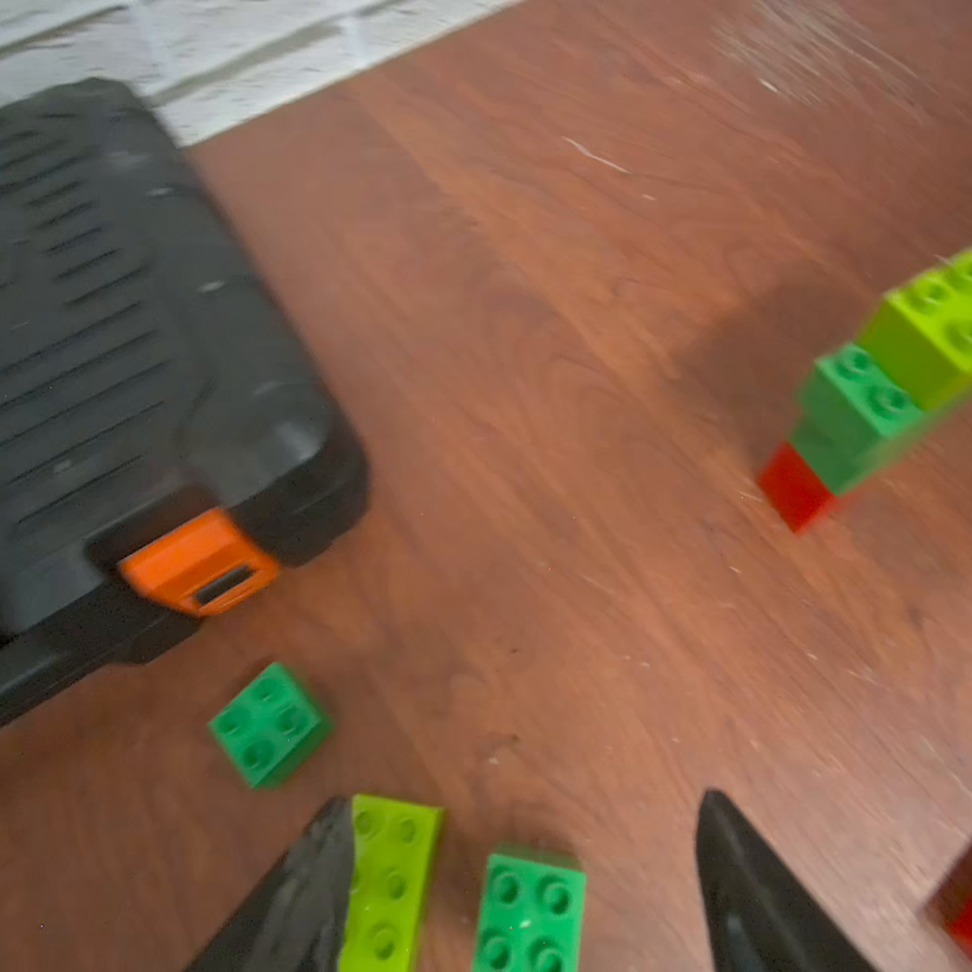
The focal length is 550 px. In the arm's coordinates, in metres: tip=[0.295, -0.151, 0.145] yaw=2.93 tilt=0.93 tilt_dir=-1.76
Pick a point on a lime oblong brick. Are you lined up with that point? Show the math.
Lime oblong brick: pixel (392, 885)
Where the gripper would land if it went straight down: (542, 797)
Error right in the picture ≈ -0.053 m
Error up in the picture ≈ -0.026 m
Picture right, in the arm's axes = (cos(yaw), sin(yaw)) = (cos(2.93), sin(2.93)) = (-0.978, 0.210)
Picture up, in the arm's axes = (-sin(yaw), cos(yaw)) = (-0.210, -0.978)
Move = error right × picture right + error up × picture up = -0.053 × (-0.978, 0.210) + (-0.026) × (-0.210, -0.978) = (0.057, 0.014) m
Goal = tip + move = (0.295, -0.151) + (0.057, 0.014) = (0.352, -0.137) m
Length of the move = √(0.057² + 0.014²) = 0.059 m
Lined up (within 0.02 m)? 0.059 ≥ 0.02, so no
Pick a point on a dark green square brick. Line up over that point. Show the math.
Dark green square brick: pixel (528, 910)
Where the gripper would land if it went straight down: (542, 797)
Error right in the picture ≈ -0.004 m
Error up in the picture ≈ -0.029 m
Picture right, in the arm's axes = (cos(yaw), sin(yaw)) = (cos(2.93), sin(2.93)) = (-0.978, 0.210)
Picture up, in the arm's axes = (-sin(yaw), cos(yaw)) = (-0.210, -0.978)
Move = error right × picture right + error up × picture up = -0.004 × (-0.978, 0.210) + (-0.029) × (-0.210, -0.978) = (0.010, 0.028) m
Goal = tip + move = (0.295, -0.151) + (0.010, 0.028) = (0.305, -0.123) m
Length of the move = √(0.010² + 0.028²) = 0.030 m
Lined up before the move (within 0.02 m)? 0.030 ≥ 0.02, so no
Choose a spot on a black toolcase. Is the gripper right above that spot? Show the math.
Black toolcase: pixel (16, 377)
Where the gripper would land if it went straight down: (542, 797)
Error right in the picture ≈ -0.207 m
Error up in the picture ≈ 0.142 m
Picture right, in the arm's axes = (cos(yaw), sin(yaw)) = (cos(2.93), sin(2.93)) = (-0.978, 0.210)
Picture up, in the arm's axes = (-sin(yaw), cos(yaw)) = (-0.210, -0.978)
Move = error right × picture right + error up × picture up = -0.207 × (-0.978, 0.210) + 0.142 × (-0.210, -0.978) = (0.173, -0.182) m
Goal = tip + move = (0.295, -0.151) + (0.173, -0.182) = (0.468, -0.333) m
Length of the move = √(0.173² + (-0.182)²) = 0.251 m
Lined up (within 0.02 m)? 0.251 ≥ 0.02, so no
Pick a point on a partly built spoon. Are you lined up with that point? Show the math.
Partly built spoon: pixel (944, 354)
Where the gripper would land if it went straight down: (542, 797)
Error right in the picture ≈ 0.122 m
Error up in the picture ≈ 0.111 m
Picture right, in the arm's axes = (cos(yaw), sin(yaw)) = (cos(2.93), sin(2.93)) = (-0.978, 0.210)
Picture up, in the arm's axes = (-sin(yaw), cos(yaw)) = (-0.210, -0.978)
Move = error right × picture right + error up × picture up = 0.122 × (-0.978, 0.210) + 0.111 × (-0.210, -0.978) = (-0.143, -0.083) m
Goal = tip + move = (0.295, -0.151) + (-0.143, -0.083) = (0.152, -0.234) m
Length of the move = √((-0.143)² + (-0.083)²) = 0.165 m
Lined up (within 0.02 m)? 0.165 ≥ 0.02, so no
